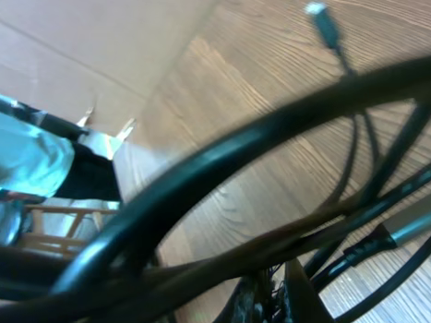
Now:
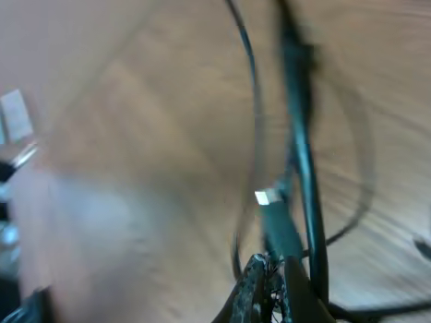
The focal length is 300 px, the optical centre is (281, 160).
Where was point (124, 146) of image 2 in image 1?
[212, 118]
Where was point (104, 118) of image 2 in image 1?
[191, 92]
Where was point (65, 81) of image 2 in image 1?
[155, 60]
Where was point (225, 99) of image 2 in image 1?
[313, 63]
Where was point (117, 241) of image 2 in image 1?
[213, 208]
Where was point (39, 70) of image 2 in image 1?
[133, 51]
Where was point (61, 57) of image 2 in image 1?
[150, 36]
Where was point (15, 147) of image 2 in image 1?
[117, 123]
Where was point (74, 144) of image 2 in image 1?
[166, 118]
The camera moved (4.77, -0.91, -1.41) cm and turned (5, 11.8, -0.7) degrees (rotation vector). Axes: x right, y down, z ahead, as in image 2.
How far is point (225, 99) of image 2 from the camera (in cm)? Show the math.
Same point in image 1: (313, 63)
Lens distortion: small
Without the rotation = (313, 63) rotated by (-5, -11.8, 0.7) degrees = (252, 91)
Disparity in x = 252 - 225 = 27 px
Pixels from centre = 252 - 281 = -29 px
Depth = (focal length * move right - pixels from centre * move ahead) / disparity = (300 * 4.77 - (-29) * (-1.41)) / 27 = (1431 - 40.89) / 27 = 1390.11 / 27 = 51.5 cm
